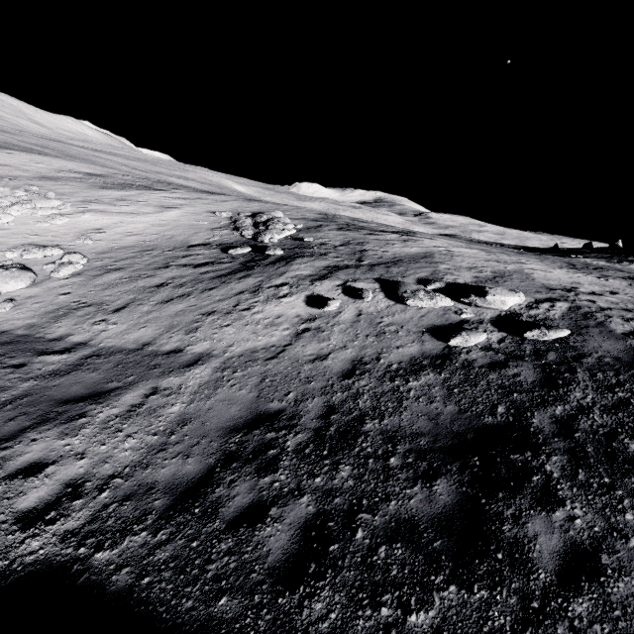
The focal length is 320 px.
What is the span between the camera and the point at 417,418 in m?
6.21

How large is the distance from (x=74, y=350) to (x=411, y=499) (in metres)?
10.0

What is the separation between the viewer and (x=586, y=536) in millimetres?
4113

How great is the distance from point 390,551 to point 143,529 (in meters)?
3.66

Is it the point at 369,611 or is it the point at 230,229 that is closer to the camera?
the point at 369,611

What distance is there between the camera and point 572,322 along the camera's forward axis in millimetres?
9188

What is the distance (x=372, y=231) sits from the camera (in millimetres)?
20203

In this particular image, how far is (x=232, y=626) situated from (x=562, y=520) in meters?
4.43

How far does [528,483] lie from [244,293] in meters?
9.49

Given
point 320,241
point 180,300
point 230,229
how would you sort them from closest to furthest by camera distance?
point 180,300 → point 320,241 → point 230,229

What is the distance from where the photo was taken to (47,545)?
4.68 m

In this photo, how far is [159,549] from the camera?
4.52m

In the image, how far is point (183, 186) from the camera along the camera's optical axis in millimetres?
31484

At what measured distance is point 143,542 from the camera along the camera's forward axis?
4.63m

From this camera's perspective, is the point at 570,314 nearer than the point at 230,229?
Yes

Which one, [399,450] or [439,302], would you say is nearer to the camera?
[399,450]

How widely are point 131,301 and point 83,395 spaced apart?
17.3 ft

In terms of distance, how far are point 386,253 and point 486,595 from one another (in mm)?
13334

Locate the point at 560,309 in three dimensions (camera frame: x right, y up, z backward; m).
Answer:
(7.64, 0.23, -9.96)

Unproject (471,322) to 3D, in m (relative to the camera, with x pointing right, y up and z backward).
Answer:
(4.46, -0.16, -9.17)

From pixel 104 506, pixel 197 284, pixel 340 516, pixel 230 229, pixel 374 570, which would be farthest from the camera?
pixel 230 229

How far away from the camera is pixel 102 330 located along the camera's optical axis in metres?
10.4

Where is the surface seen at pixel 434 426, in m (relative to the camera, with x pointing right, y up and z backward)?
(2.22, -2.07, -5.99)
